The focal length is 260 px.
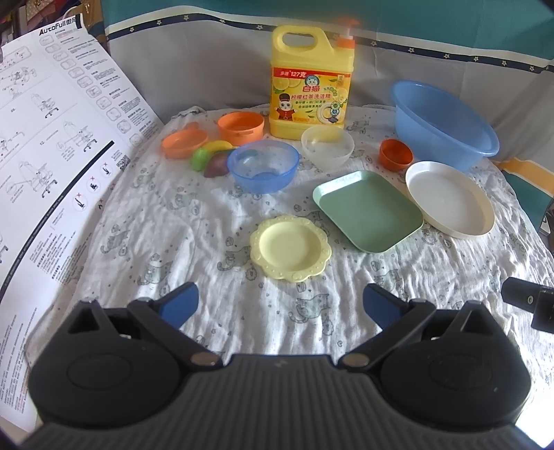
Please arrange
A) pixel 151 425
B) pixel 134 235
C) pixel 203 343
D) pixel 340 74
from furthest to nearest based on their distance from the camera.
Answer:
pixel 340 74 → pixel 134 235 → pixel 203 343 → pixel 151 425

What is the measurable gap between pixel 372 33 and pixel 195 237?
564 mm

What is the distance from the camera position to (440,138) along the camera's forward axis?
379 millimetres

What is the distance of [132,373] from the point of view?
48 mm

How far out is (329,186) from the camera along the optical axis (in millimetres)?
388

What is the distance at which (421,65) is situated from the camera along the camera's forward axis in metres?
0.472

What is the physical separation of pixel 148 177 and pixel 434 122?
0.683 m

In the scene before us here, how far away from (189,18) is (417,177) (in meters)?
0.618

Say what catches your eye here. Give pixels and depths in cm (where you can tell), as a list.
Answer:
- round white plate (449, 199): 38.9 cm
- small dark orange bowl (395, 154): 44.0 cm
- printed instruction sheet (52, 166)
- clear bowl (327, 146)
- blue bowl (265, 165): 42.9 cm
- large blue basin (444, 125): 53.8 cm

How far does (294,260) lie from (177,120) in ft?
1.500

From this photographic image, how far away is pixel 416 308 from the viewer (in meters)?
0.086

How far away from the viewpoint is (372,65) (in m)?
0.516

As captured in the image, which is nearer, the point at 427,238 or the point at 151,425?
the point at 151,425

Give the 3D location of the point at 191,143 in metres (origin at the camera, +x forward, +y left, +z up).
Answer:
(0.473, 0.174, 0.156)

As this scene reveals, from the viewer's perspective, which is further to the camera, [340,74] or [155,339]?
[340,74]

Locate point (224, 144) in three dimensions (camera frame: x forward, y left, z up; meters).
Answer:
(0.443, 0.099, 0.141)

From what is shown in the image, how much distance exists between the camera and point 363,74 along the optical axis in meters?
0.528

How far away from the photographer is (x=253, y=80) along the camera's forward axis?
0.554 metres
